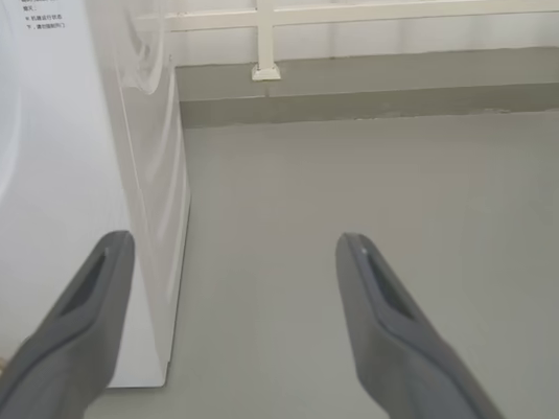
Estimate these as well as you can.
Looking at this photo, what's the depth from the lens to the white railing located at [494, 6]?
115 cm
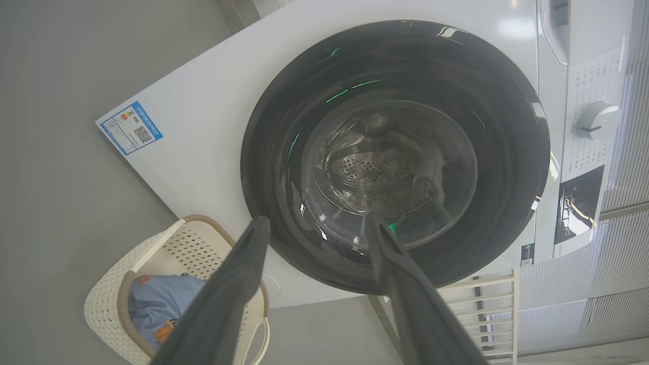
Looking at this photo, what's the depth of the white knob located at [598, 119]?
31 cm
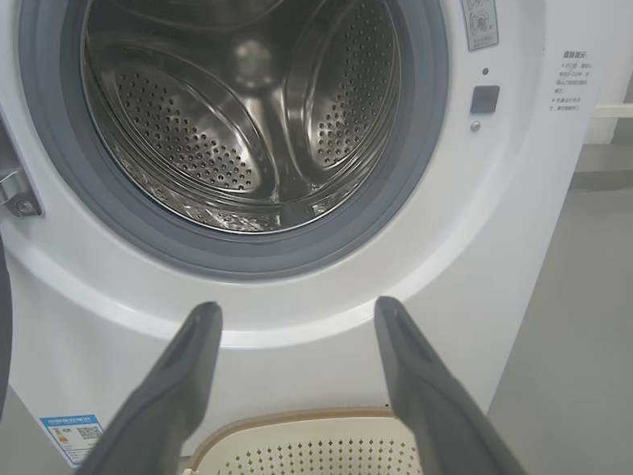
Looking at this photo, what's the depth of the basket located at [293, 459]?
45 cm
